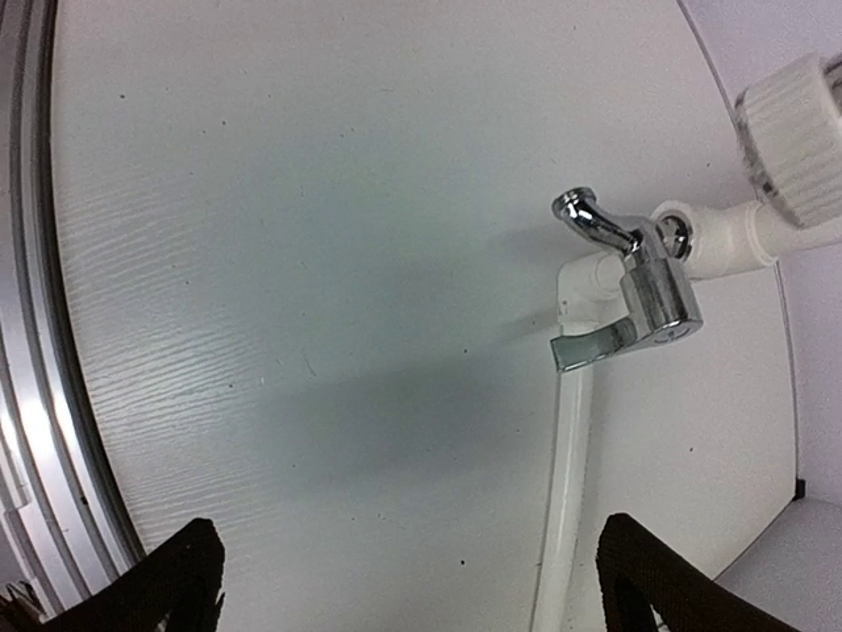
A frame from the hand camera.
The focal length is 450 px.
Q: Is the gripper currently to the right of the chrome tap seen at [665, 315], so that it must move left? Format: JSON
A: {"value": false}
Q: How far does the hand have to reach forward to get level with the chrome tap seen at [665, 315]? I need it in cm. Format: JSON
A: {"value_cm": 8}
